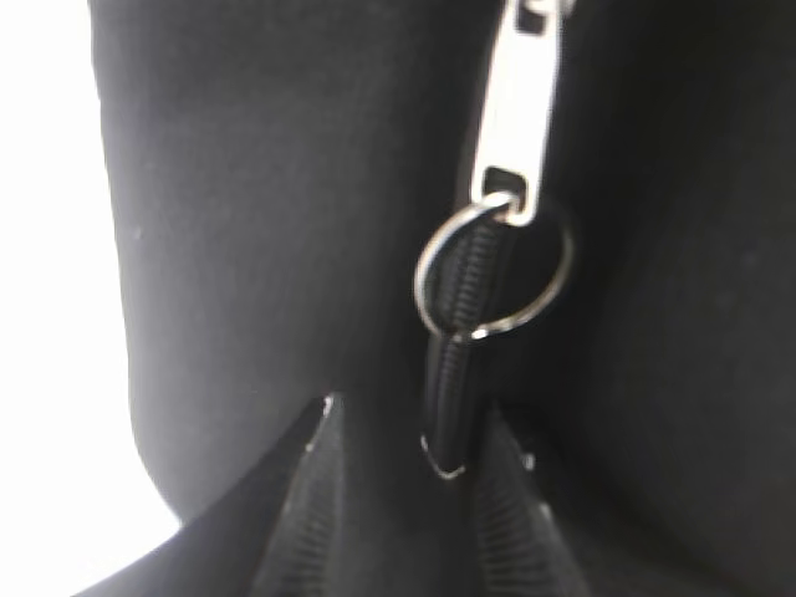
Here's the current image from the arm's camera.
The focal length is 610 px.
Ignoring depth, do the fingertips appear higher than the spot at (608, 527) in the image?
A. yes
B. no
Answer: A
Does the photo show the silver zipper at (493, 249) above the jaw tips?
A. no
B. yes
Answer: B
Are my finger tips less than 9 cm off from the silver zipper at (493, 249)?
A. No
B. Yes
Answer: B
